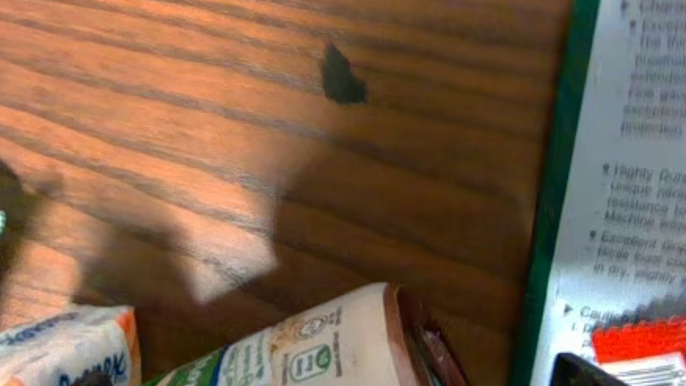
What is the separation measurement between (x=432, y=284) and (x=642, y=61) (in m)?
0.07

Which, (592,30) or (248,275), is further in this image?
(248,275)

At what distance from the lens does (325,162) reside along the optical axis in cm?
13.3

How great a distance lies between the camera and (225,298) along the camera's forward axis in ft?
0.46

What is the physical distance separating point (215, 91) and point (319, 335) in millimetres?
76

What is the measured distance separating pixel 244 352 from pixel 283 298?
0.138 feet

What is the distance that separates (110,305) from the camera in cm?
14.7

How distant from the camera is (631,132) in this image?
11.3 cm

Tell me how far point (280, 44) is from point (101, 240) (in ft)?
0.25

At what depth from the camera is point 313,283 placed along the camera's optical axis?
0.448ft

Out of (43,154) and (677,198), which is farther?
(43,154)

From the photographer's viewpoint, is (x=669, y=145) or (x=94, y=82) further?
(x=94, y=82)

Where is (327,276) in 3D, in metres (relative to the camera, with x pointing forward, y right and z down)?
(0.136, -0.004, 0.023)

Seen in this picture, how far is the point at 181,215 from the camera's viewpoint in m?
0.14

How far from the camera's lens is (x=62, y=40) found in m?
0.14

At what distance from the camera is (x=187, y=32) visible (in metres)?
0.14

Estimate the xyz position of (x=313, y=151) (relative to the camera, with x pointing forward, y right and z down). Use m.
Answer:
(0.134, -0.008, -0.011)

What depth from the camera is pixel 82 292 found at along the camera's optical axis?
0.15 metres

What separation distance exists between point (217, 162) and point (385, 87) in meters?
0.05

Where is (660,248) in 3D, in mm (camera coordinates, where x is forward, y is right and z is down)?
(112, 68, 12)
